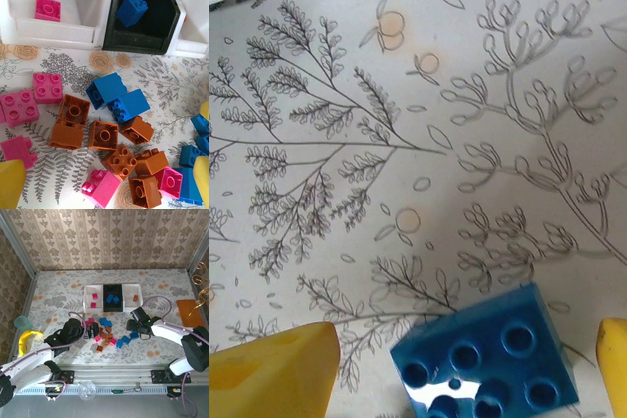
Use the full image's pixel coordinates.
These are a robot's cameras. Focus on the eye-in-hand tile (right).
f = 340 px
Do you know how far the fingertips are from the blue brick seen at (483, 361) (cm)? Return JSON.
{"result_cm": 0.9}
